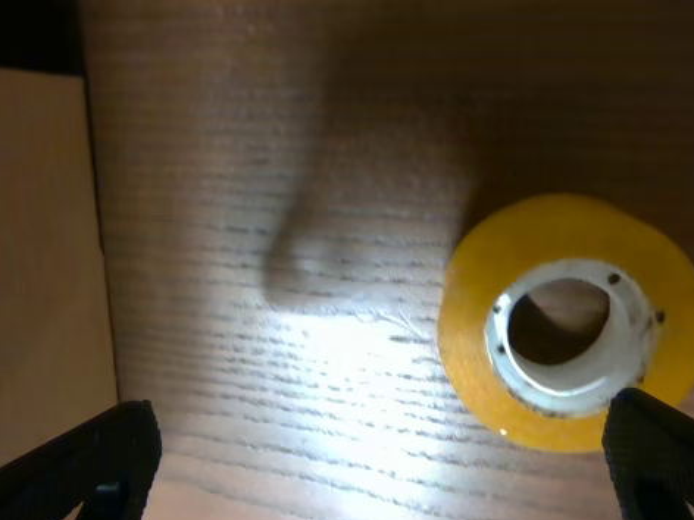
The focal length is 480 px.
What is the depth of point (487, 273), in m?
0.098
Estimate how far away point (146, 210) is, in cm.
12.6
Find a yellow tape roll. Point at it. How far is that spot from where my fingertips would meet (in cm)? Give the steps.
Where the fingertips would meet: at (369, 437), depth: about 9.5 cm
Yellow tape roll: at (559, 237), depth: about 9.4 cm
Forward = object depth - fingertip depth = 9.4 - 9.5 = -0.1 cm
Right of the fingertips: about 3.7 cm
Down from the fingertips: about -4.0 cm
Straight-line distance = sqrt(forward^2 + right^2 + down^2) = sqrt((-0.1)^2 + 3.7^2 + (-4.0)^2) = 5.4 cm
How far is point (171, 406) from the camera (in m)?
0.145
